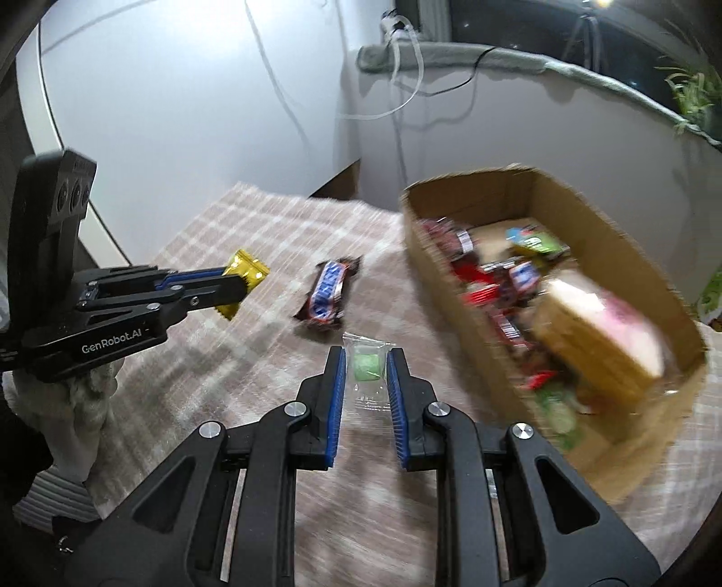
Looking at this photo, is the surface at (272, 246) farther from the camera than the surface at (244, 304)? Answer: yes
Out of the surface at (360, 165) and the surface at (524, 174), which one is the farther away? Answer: the surface at (360, 165)
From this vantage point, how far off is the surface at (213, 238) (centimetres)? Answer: 31.6 centimetres
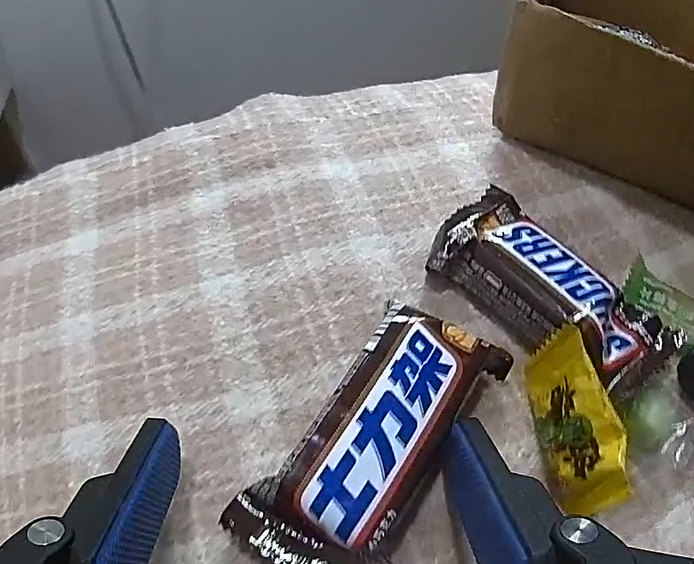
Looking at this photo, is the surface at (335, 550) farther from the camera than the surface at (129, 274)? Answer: no
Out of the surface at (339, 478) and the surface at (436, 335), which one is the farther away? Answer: the surface at (436, 335)
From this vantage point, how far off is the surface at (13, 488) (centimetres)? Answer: 11.3 centimetres
